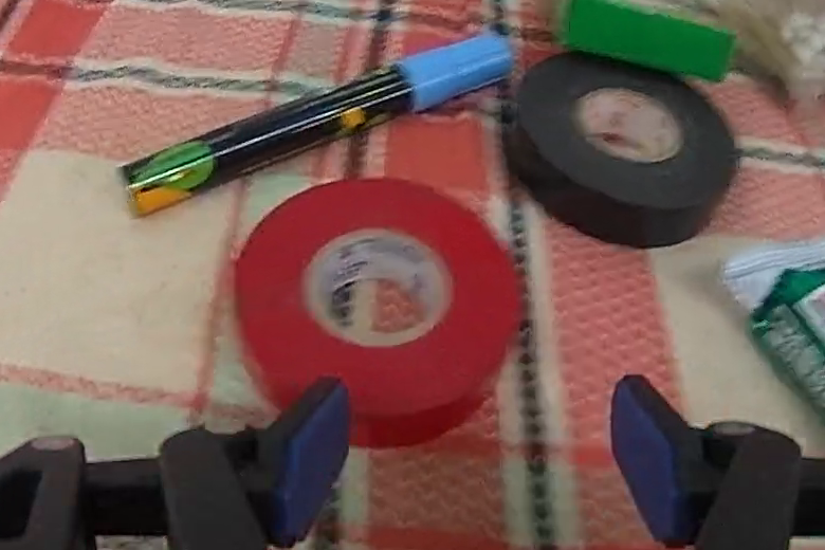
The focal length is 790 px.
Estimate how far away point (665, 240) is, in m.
0.242
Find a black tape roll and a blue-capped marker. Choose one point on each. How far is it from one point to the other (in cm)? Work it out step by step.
Black tape roll: at (621, 151), depth ≈ 25.2 cm
Blue-capped marker: at (422, 79), depth ≈ 26.0 cm
Offset in the image plane ≈ 6.9 cm
Depth offset = 26.0 − 25.2 = 0.8 cm
Straight-line distance = √(offset in the image plane² + depth offset²) = √(6.9² + 0.8²) = 6.9 cm
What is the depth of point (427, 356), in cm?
18.9
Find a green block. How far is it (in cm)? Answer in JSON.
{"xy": [609, 28], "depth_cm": 26.5}
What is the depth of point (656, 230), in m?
0.239
